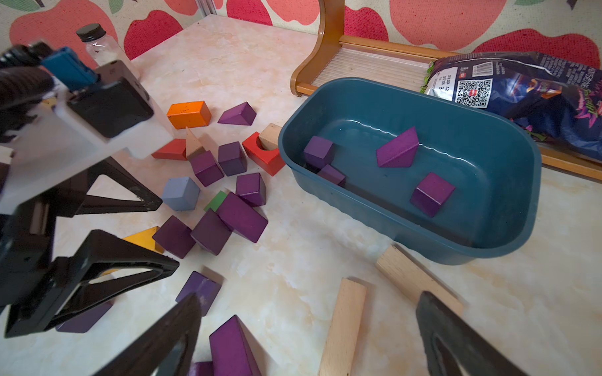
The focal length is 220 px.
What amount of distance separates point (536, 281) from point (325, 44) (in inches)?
16.81

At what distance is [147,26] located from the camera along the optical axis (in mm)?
593

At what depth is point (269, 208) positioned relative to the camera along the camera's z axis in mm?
287

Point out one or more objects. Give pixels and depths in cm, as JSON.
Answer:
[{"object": "long purple brick", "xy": [233, 348], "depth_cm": 20.3}, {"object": "teal storage bin", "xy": [503, 228], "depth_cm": 19.9}]

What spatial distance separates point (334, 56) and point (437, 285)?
42.4 cm

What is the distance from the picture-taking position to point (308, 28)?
0.539 meters

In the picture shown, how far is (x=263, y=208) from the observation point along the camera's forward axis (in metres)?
0.288

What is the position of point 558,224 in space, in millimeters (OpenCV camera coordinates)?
(271, 36, 229)

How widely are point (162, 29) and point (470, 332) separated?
84.4 centimetres

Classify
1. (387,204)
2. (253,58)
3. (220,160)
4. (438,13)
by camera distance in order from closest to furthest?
1. (387,204)
2. (220,160)
3. (438,13)
4. (253,58)

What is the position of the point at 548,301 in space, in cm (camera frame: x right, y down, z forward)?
(22.1, 9.5, 19.7)

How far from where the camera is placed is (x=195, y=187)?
303mm

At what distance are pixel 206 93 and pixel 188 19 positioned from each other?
39.2 cm

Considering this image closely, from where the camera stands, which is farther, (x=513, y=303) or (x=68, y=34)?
(x=68, y=34)

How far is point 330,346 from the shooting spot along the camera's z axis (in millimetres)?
193

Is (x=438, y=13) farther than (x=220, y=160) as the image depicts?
Yes

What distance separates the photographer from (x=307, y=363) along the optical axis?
0.200 meters

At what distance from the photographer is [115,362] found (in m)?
0.066
